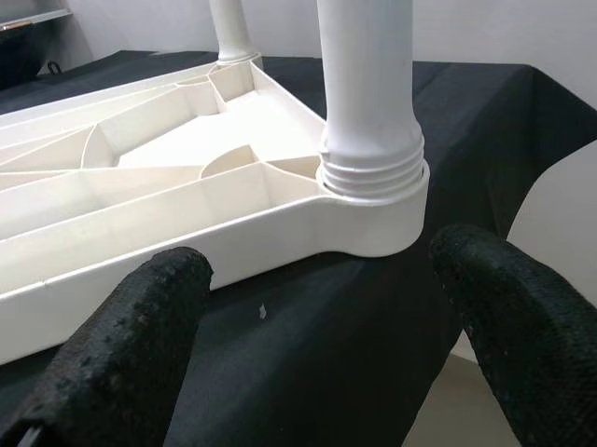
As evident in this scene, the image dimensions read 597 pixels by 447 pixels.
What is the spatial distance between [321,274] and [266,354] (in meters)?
0.05

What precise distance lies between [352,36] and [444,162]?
139 mm

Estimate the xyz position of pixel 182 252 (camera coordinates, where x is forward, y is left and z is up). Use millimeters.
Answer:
(90, 28, -7)

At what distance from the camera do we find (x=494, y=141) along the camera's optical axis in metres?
0.35

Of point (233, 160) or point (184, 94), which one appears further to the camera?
point (184, 94)

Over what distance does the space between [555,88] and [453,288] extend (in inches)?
16.38

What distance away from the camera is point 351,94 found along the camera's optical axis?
185mm

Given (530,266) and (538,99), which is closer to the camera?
(530,266)

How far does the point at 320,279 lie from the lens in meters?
0.20

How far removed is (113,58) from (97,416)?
1002 millimetres

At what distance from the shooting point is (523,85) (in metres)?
0.39

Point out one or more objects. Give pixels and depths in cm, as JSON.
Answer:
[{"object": "socket", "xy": [372, 171], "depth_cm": 19.7}]

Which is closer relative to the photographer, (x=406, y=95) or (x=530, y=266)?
(x=530, y=266)

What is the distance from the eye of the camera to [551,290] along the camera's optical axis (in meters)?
0.07

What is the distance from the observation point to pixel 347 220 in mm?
207

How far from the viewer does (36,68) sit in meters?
0.84

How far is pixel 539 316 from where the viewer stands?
63 mm

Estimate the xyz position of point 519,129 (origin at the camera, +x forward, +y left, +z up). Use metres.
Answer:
(0.393, -0.227, 0.098)
